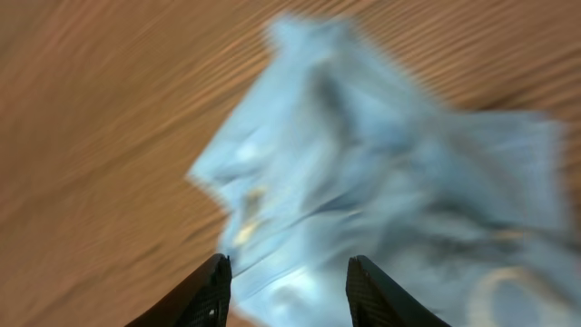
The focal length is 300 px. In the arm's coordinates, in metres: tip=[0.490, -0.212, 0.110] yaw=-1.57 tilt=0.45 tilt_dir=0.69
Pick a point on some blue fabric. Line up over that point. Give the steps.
Blue fabric: at (348, 171)
Spot straight below the gripper: (337, 199)
Offset right in the image ≈ 0.007 m
Offset up in the image ≈ 0.020 m
Image right, in the arm's axes = (cos(yaw), sin(yaw)) = (cos(-1.57), sin(-1.57)) = (0.001, -1.000)
Image up, in the arm's axes = (-sin(yaw), cos(yaw)) = (1.000, 0.001)
Move = offset right × image right + offset up × image up = 0.007 × (0.001, -1.000) + 0.020 × (1.000, 0.001) = (0.020, -0.007) m
Target = tip + move = (0.490, -0.212) + (0.020, -0.007) = (0.510, -0.219) m
Distance to move = √(0.020² + (-0.007)²) = 0.021 m
Lined up to begin with (within 0.02 m)? 0.021 ≥ 0.02, so no
